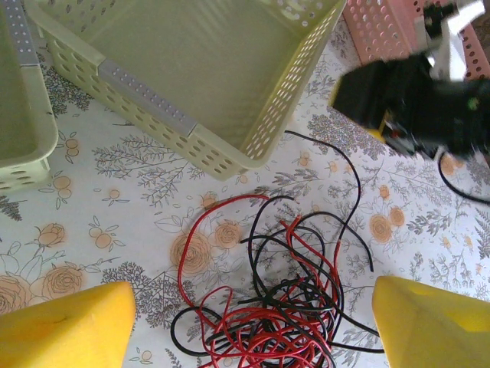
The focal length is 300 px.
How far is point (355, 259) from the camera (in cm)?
36.7
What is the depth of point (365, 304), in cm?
35.4
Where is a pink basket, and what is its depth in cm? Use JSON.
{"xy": [380, 24], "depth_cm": 44.2}
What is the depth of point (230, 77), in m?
0.358
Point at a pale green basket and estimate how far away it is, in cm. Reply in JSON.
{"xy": [23, 157], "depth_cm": 17.7}
